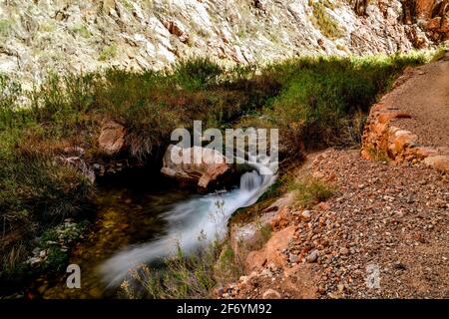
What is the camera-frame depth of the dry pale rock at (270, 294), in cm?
237.4
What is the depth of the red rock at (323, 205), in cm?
337.9
